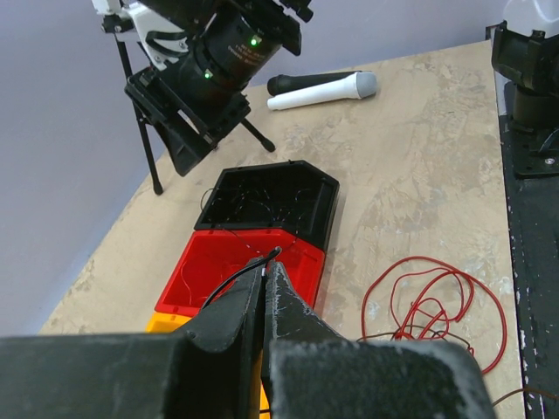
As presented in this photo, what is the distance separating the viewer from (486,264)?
375 millimetres

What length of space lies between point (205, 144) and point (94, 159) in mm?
492

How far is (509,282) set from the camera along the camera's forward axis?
354 millimetres

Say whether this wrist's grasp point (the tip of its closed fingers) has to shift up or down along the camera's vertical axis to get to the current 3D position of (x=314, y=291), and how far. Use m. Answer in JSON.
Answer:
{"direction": "down", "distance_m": 0.071}

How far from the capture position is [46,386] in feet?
0.10

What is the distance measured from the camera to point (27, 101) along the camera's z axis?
612mm

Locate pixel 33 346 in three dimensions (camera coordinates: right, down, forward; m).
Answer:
(-0.024, 0.013, 0.033)

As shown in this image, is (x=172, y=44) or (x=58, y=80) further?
(x=58, y=80)

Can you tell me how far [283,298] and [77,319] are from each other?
0.61m

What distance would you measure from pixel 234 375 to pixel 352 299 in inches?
14.84

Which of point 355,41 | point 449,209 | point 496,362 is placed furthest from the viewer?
point 355,41

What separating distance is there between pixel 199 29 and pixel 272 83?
0.51 m

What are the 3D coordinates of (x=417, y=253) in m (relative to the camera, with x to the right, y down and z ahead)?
(0.162, 0.050, 0.414)

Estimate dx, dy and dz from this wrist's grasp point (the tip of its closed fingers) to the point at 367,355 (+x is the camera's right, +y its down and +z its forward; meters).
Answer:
(0.016, -0.011, -0.116)

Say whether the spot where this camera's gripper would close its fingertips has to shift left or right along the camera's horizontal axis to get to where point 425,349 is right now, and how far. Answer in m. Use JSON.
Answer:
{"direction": "right", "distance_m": 0.022}

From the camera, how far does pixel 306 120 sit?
2.254 ft

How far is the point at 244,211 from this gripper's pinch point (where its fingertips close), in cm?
39.1

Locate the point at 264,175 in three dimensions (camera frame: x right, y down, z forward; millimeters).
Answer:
(-31, -55, 511)

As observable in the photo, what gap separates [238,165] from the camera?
2.214ft

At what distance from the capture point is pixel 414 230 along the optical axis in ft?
1.43

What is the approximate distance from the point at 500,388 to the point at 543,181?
9.98 inches

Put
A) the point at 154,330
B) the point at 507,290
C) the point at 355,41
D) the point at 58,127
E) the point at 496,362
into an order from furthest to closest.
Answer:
the point at 355,41, the point at 58,127, the point at 154,330, the point at 507,290, the point at 496,362

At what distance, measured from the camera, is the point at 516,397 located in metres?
0.29

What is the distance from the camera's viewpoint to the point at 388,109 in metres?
0.61

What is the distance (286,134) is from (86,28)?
480 millimetres

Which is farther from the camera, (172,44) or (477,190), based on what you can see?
(477,190)

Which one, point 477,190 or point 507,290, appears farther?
point 477,190
